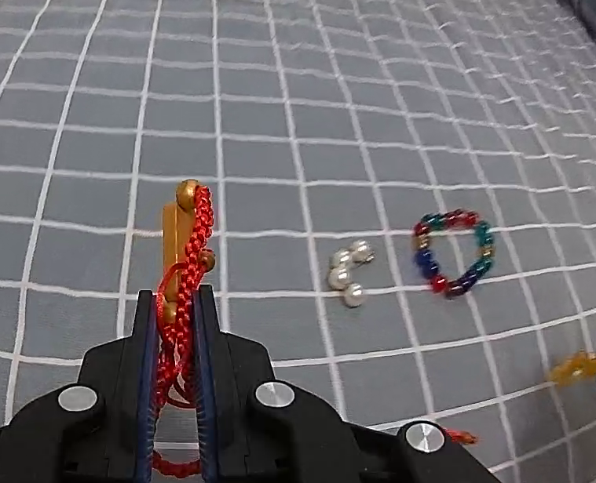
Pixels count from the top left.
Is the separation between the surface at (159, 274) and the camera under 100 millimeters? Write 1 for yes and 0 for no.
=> 0
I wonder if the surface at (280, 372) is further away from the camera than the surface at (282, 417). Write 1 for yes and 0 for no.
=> 1
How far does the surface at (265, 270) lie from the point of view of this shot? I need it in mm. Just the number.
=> 253
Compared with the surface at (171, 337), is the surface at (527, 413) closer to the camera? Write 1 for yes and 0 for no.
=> 0
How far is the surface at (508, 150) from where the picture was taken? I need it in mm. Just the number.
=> 381
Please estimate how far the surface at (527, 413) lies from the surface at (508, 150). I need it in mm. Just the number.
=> 221
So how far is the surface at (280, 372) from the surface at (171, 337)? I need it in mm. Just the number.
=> 116
